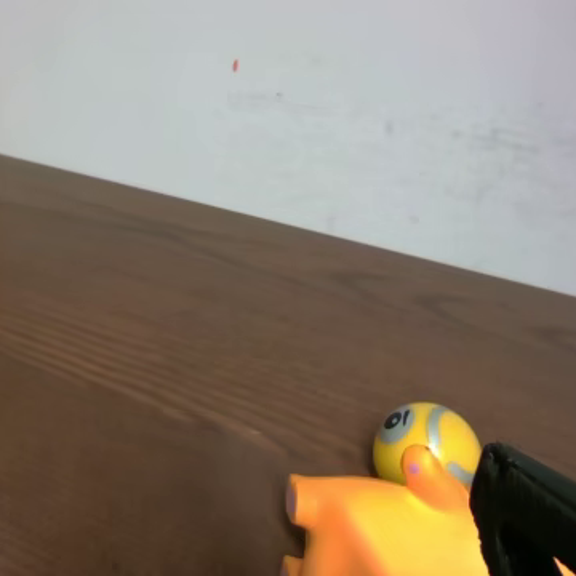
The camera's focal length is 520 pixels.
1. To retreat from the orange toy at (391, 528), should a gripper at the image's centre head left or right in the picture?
Left.
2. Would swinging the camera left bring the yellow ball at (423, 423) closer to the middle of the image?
No.
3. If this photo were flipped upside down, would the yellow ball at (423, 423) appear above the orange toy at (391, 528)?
No.
